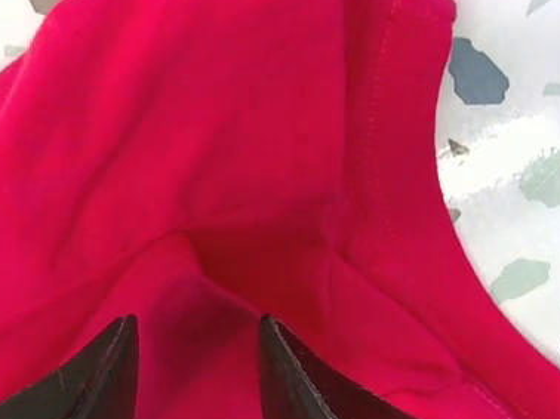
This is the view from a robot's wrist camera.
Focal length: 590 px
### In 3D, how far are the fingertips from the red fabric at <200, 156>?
49 millimetres

